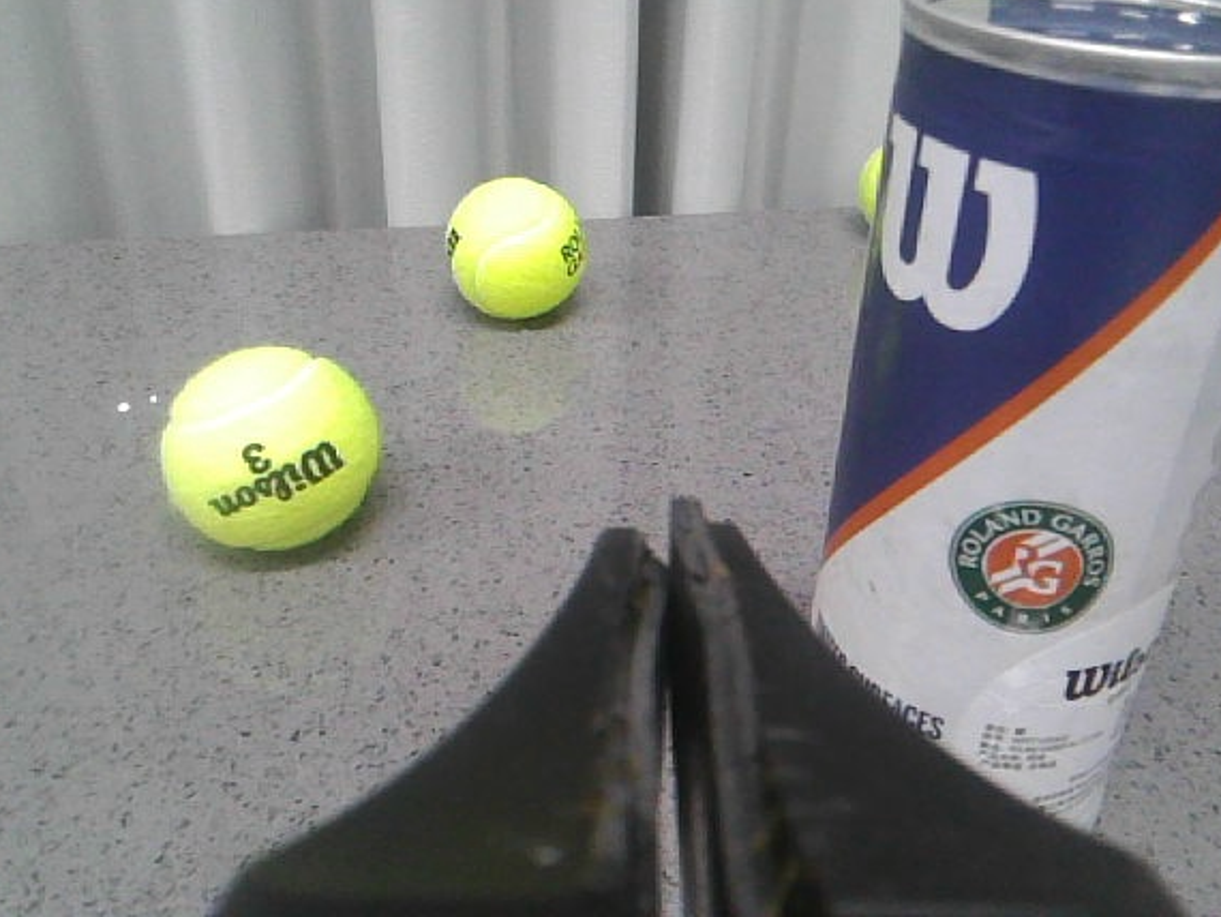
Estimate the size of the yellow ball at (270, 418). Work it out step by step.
Actual span ≈ 6.6 cm
Edges: (270, 346), (270, 549)
Span in pixels = 549 − 346 = 203 px
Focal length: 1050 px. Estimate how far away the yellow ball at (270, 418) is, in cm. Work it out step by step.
Distance from the camera = focal length × actual span / span in pixels = 1050 × 6.6 / 203 = 34.1 cm
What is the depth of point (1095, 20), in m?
0.202
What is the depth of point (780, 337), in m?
0.518
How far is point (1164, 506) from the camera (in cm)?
19.0
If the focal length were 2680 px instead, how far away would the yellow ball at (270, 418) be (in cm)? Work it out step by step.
Distance from the camera = focal length × actual span / span in pixels = 2680 × 6.6 / 203 = 87.1 cm
